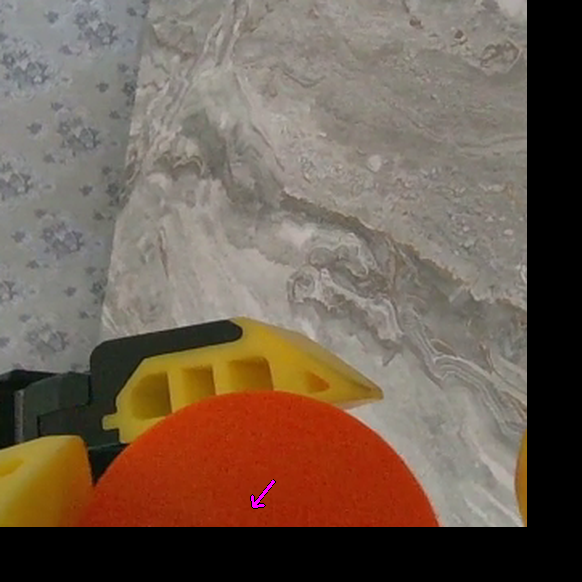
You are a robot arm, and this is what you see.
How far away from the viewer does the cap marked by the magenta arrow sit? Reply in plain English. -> Looking through the camera, the cap marked by the magenta arrow is about 7.9 centimeters away.
